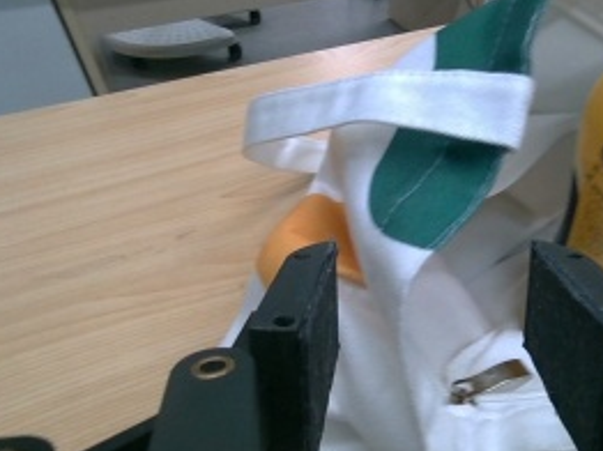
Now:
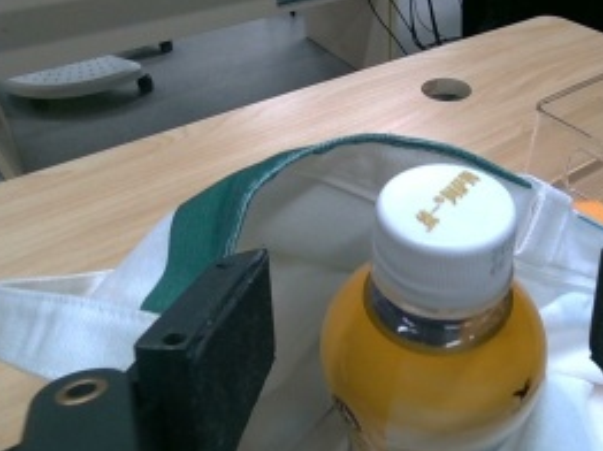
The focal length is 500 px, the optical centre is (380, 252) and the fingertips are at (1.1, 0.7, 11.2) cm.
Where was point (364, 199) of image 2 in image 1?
[597, 35]
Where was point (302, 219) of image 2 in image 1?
[541, 51]
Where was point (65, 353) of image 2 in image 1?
[383, 103]
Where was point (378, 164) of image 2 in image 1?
out of view
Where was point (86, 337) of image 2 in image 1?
[400, 92]
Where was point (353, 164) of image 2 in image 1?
out of view
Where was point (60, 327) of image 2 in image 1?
[373, 90]
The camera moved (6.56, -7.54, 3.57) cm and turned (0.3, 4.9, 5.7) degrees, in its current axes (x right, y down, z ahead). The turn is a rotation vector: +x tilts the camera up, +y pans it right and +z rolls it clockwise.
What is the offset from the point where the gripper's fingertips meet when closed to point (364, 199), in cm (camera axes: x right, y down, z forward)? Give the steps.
Same point in image 1: (597, 35)
Lens distortion: small
Without the rotation = (597, 35) rotated by (-0.3, -4.9, -5.7) degrees = (526, 27)
Parallax in y = 27 - 199 = -172 px
Pixels from centre = 27 - 252 = -225 px
Depth = (focal length · move down - pixels from centre · move ahead) / parallax = (500 · (-7.54) - (-225) · 3.57) / (-172) = (-3770 - (-803.25)) / (-172) = -2966.75 / (-172) = 17.2 cm
Right of the camera = (x - centre x) · depth / focal length = (364 - 380) · 17.2 / 500 = -0.6 cm
Down from the camera = (y - centre y) · depth / focal length = (199 - 252) · 17.2 / 500 = -1.8 cm
Offset = (right, down, depth) - fingertips = (-0.6, -1.8, 17.2) - (1.1, 0.7, 11.2) = (-1.7, -2.5, 6.0) cm
Between the fingers? no
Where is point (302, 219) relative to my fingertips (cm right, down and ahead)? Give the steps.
Same point in image 1: (541, 51)
Lens distortion: small
Without the rotation = (541, 51) rotated by (-0.3, -4.9, -5.7) degrees = (475, 46)
Parallax in x = 475 - 302 = 173 px
Pixels from centre = 475 - 380 = 95 px
Depth = (focal length · move right - pixels from centre · move ahead) / parallax = (500 · 6.56 - 95 · 3.57) / 173 = (3280 - 339.15) / 173 = 2940.85 / 173 = 17.0 cm
Right of the camera = (x - centre x) · depth / focal length = (302 - 380) · 17.0 / 500 = -2.7 cm
Down from the camera = (y - centre y) · depth / focal length = (219 - 252) · 17.0 / 500 = -1.1 cm
Offset = (right, down, depth) - fingertips = (-2.7, -1.1, 17.0) - (1.1, 0.7, 11.2) = (-3.8, -1.8, 5.8) cm
Between the fingers? no
